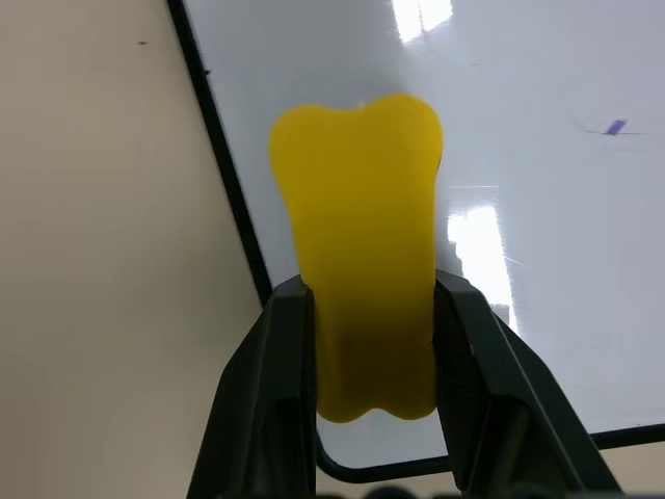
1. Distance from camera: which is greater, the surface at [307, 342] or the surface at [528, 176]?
the surface at [528, 176]
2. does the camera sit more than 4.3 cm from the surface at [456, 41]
yep
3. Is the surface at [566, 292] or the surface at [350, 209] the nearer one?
the surface at [350, 209]
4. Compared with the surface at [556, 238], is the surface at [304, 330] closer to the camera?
yep
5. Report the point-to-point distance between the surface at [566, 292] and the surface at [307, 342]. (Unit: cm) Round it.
about 8 cm
